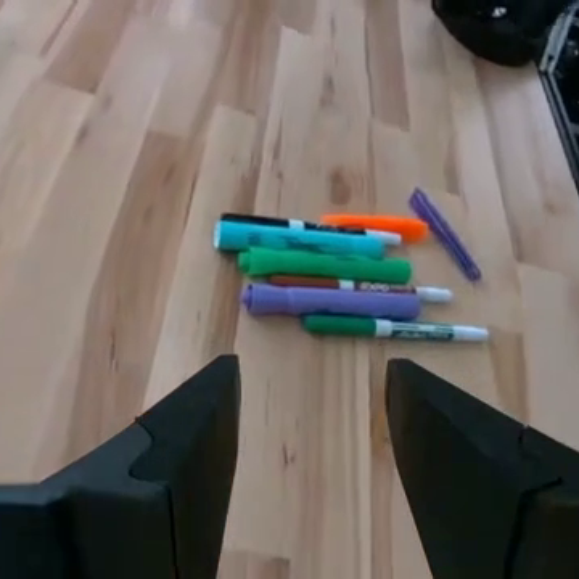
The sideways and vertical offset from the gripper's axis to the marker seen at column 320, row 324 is 0.7 inches to the right and 2.9 inches down.
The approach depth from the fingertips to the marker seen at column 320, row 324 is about 8.1 inches.
